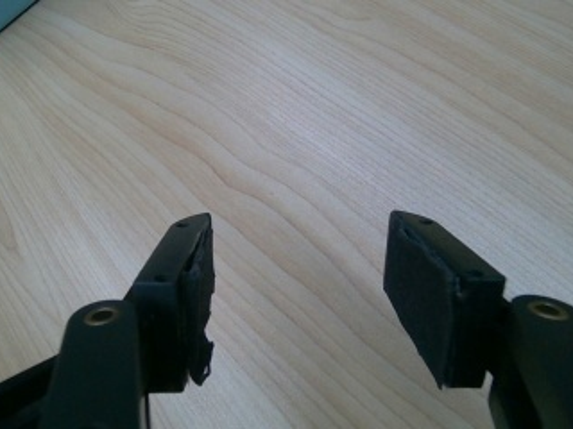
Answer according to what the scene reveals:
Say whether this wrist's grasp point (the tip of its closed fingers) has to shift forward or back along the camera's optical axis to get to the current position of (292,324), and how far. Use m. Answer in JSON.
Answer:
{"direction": "forward", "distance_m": 0.058}

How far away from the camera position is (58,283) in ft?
0.63

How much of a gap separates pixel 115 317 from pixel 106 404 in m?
0.02

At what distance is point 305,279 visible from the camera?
17.7 cm

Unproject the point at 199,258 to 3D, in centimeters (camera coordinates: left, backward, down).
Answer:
(1.9, -8.3, 0.9)

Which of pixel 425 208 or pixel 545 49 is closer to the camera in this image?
pixel 425 208

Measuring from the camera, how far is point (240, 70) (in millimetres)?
225

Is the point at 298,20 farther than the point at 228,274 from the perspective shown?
Yes

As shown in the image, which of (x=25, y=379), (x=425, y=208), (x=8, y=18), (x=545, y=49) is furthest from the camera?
(x=8, y=18)

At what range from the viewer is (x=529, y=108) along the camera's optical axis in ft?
0.63

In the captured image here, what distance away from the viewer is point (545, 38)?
206 millimetres

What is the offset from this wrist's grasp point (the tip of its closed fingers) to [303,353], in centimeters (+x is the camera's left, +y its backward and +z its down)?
(-0.4, -5.3, 5.2)

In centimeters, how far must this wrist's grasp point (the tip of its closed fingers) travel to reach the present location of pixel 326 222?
7.4

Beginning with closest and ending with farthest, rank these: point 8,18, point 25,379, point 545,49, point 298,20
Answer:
point 25,379
point 545,49
point 298,20
point 8,18

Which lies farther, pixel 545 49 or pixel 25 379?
pixel 545 49

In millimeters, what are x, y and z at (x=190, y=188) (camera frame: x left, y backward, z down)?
(50, -201, -14)

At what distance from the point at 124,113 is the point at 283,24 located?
11.0 cm

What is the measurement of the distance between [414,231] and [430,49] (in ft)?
0.53

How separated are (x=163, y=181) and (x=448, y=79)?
6.23 inches

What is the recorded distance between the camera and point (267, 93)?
0.712 ft

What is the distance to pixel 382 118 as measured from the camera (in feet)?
0.66

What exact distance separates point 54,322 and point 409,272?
0.17m

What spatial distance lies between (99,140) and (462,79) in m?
0.20

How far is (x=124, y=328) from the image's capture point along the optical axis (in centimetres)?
6.3

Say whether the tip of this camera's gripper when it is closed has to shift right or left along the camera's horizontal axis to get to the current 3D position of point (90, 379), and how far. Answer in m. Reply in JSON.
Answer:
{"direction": "left", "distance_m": 0.030}

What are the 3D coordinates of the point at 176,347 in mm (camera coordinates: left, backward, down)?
(20, -71, 25)

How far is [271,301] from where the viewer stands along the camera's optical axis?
17.5 centimetres
